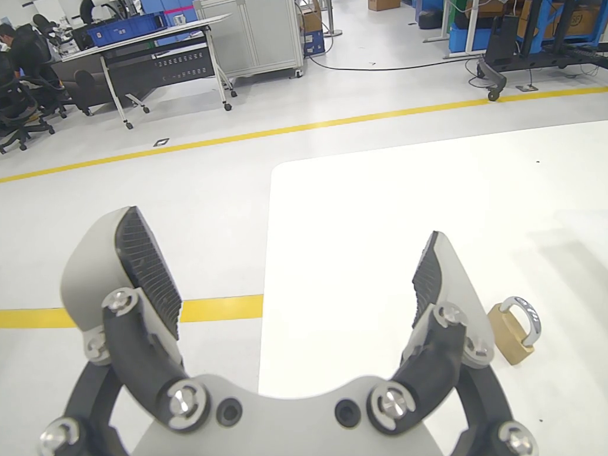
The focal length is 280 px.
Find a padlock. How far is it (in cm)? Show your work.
Pixel: (513, 335)
Opposite edges: (505, 300), (527, 356)
Apparent size = √((527 - 505)² + (356 - 300)²) = 60 px
Actual size ≈ 4.7 cm
Distance = focal length × actual size / apparent size = 280 × 4.7 / 60 = 21.9 cm
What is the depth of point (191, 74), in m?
2.470
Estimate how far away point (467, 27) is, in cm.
254.4
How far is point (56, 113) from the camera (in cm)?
358.0
